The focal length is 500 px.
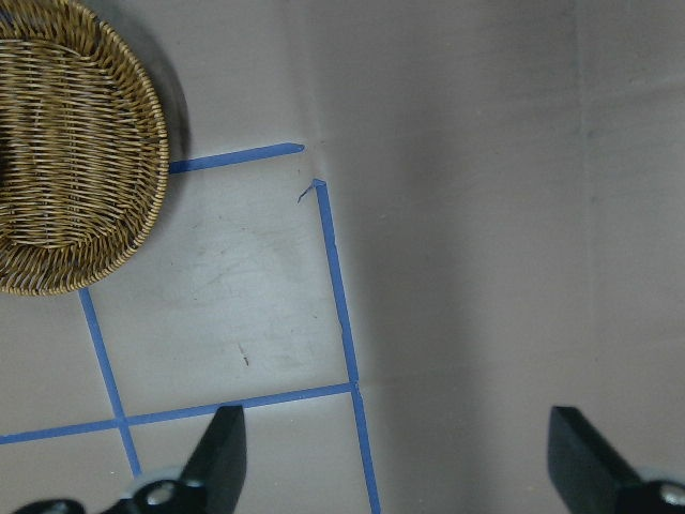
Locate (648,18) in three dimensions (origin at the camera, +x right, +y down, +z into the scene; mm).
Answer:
(244, -197, 409)

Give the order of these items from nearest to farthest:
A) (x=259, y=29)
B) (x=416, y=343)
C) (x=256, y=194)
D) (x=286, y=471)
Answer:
(x=259, y=29), (x=256, y=194), (x=416, y=343), (x=286, y=471)

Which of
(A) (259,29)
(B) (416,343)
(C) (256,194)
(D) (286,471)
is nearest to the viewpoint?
(A) (259,29)

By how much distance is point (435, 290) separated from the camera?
47.1 cm

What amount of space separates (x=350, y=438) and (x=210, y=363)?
0.161 meters

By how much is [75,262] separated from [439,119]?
1.122 feet

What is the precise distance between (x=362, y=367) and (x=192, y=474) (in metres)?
0.393

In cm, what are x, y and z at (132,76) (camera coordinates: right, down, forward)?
(-17.5, -14.3, 39.6)

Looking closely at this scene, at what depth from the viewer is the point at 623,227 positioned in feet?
1.499

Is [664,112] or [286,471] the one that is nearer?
[664,112]

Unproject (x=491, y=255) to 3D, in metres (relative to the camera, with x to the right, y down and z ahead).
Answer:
(0.129, -0.001, 0.462)

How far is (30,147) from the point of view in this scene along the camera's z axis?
0.426 meters

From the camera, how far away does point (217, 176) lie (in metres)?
0.440

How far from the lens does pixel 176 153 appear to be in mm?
434

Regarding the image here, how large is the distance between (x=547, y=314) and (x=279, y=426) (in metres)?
0.287

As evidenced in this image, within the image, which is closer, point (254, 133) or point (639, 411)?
point (254, 133)

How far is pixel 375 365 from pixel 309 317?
0.265 ft

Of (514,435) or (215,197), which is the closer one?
(215,197)

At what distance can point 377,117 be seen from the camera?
42.8cm

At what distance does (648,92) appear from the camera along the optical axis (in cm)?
42.5

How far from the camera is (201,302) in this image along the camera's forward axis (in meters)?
0.471

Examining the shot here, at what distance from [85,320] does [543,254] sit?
1.428ft

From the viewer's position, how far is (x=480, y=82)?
42.2 centimetres
